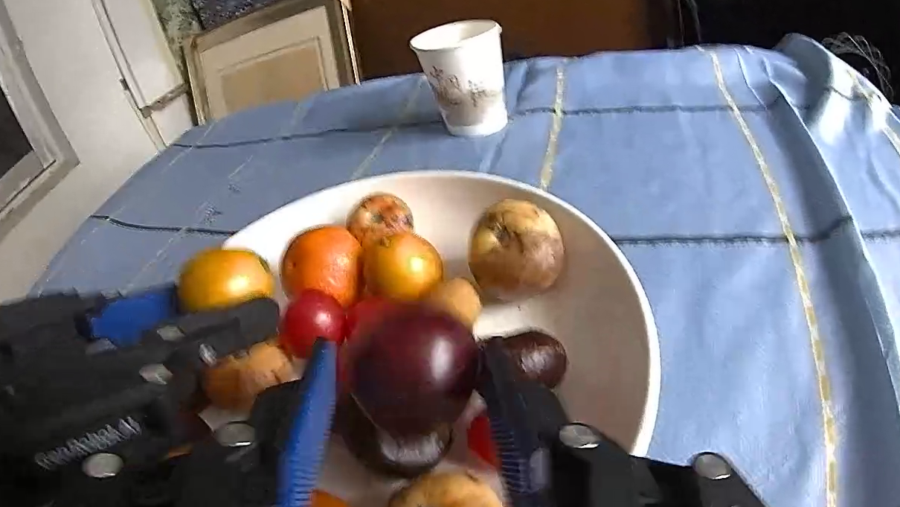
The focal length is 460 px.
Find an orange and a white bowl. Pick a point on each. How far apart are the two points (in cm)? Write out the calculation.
Orange: pixel (322, 258), depth ~ 22.1 cm
White bowl: pixel (594, 309), depth ~ 18.2 cm
Gap across the image ~ 12.3 cm
Depth gap = 22.1 - 18.2 = 3.9 cm
Distance = sqrt(gap across the image**2 + depth gap**2) = sqrt(12.3**2 + 3.9**2) = 12.9 cm
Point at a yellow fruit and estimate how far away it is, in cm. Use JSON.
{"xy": [219, 278], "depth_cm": 15.4}
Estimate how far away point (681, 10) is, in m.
0.815
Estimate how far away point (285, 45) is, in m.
1.237
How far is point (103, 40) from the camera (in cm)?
113.7
